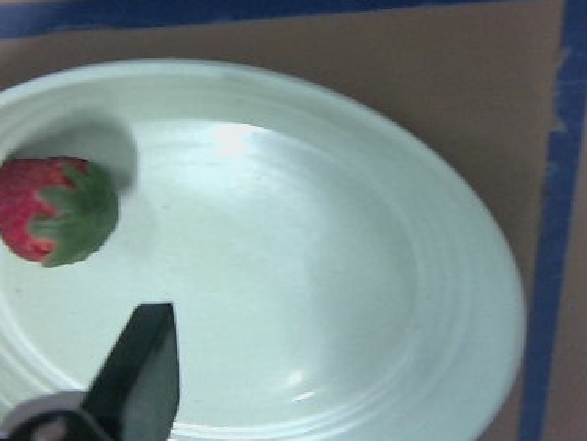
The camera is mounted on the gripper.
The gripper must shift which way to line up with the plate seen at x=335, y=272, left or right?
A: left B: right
A: left
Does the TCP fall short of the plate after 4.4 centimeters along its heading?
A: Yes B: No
A: Yes
